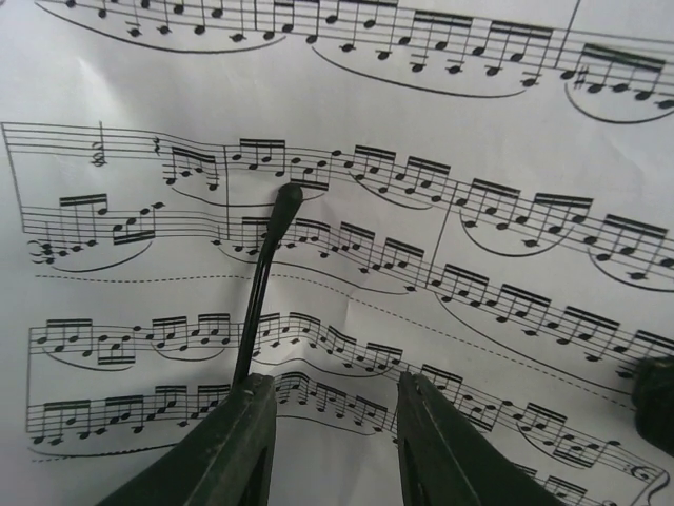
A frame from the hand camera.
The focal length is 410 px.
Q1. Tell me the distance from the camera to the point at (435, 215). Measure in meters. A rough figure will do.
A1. Around 0.09 m.

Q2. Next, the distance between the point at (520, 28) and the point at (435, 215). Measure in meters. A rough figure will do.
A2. Around 0.04 m.

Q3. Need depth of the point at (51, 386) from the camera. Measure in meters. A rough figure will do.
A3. Around 0.10 m.

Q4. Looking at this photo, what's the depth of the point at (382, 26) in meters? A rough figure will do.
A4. Around 0.07 m.

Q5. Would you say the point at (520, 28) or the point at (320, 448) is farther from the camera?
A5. The point at (320, 448).

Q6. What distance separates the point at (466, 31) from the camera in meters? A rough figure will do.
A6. Around 0.07 m.

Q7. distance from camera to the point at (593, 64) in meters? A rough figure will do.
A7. Around 0.07 m.

